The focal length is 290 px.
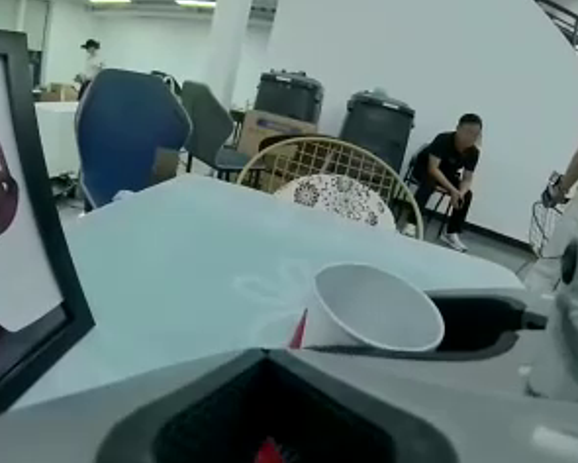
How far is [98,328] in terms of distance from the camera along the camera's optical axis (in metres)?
0.186

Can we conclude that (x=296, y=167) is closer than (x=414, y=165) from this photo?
Yes

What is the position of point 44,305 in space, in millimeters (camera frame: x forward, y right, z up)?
(145, -147, -48)

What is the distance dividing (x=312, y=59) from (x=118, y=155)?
8.360 feet

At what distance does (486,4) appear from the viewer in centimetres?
222.4

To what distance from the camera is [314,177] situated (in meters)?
0.913

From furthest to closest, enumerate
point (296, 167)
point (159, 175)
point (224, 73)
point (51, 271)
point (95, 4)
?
1. point (95, 4)
2. point (224, 73)
3. point (296, 167)
4. point (159, 175)
5. point (51, 271)

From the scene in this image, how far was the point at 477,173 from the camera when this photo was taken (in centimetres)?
282.1

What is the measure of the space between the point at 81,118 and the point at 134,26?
4.694 meters

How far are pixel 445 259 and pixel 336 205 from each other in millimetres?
468

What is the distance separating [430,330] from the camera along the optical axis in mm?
152

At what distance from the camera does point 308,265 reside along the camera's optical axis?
1.122 ft

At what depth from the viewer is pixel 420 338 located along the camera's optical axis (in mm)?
156

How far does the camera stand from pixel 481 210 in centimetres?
292.3

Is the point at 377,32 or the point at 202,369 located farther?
the point at 377,32

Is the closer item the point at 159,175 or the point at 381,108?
the point at 159,175

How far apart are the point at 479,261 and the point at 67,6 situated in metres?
6.599

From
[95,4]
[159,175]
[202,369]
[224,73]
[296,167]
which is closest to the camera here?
[202,369]

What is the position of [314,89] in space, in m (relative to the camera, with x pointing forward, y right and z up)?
(2.329, 0.230, 1.195)

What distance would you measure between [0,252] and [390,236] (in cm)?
48.7

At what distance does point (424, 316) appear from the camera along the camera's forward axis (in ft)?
0.533

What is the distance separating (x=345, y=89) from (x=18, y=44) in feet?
10.097

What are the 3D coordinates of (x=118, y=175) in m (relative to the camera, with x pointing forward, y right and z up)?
(0.870, -0.562, 0.179)
